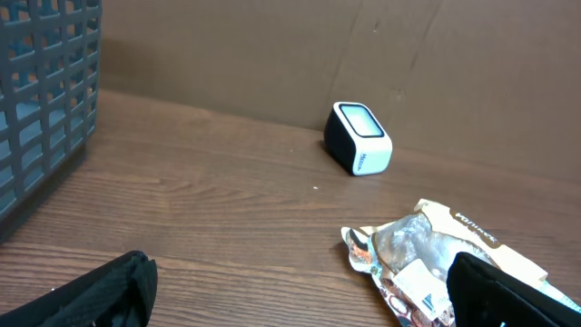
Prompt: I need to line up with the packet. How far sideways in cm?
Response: 12.5cm to the right

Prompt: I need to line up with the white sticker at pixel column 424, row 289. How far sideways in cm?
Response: 12.9cm to the right

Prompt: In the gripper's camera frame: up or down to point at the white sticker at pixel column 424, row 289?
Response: down

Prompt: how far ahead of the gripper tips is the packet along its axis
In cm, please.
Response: approximately 18.0cm

